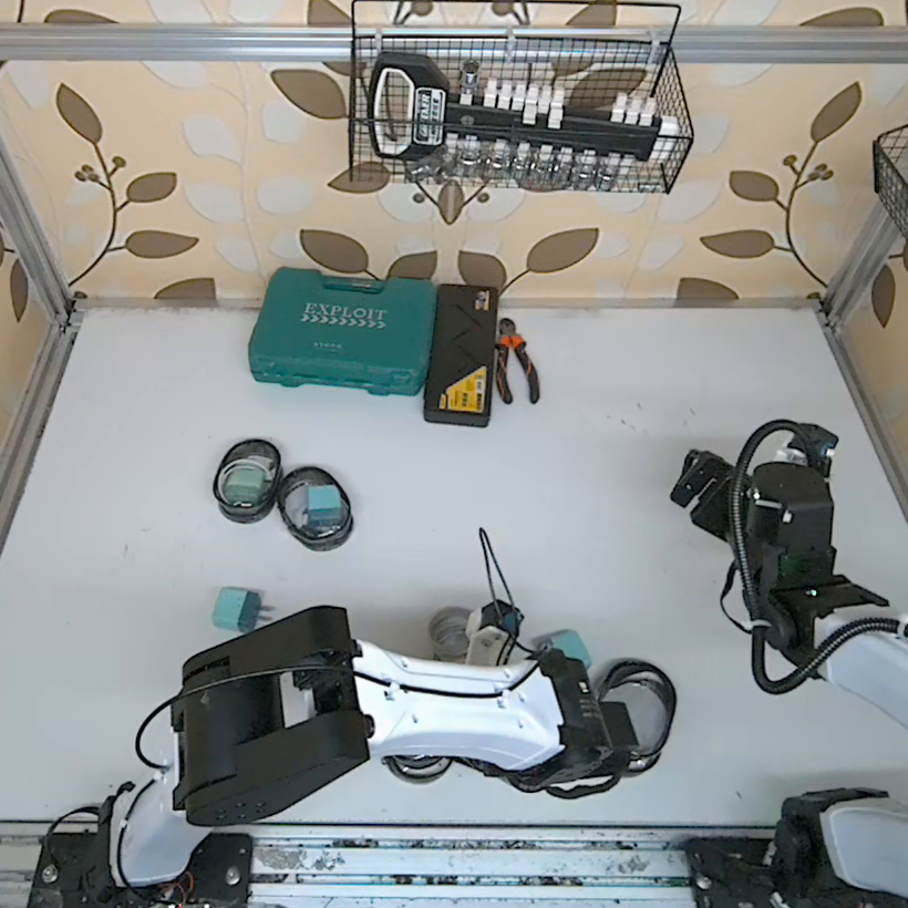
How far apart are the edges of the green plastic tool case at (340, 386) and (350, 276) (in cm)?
19.6
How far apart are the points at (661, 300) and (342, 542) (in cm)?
64.3
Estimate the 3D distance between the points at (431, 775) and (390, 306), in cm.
62.6
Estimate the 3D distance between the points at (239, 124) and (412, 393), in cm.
41.3
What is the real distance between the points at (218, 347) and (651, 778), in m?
0.785
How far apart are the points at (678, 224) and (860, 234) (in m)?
0.262
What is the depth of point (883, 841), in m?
0.587
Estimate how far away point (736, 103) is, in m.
1.008
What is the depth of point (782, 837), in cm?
68.5
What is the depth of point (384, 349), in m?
1.118
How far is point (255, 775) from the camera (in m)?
0.463
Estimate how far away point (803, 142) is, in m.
1.053
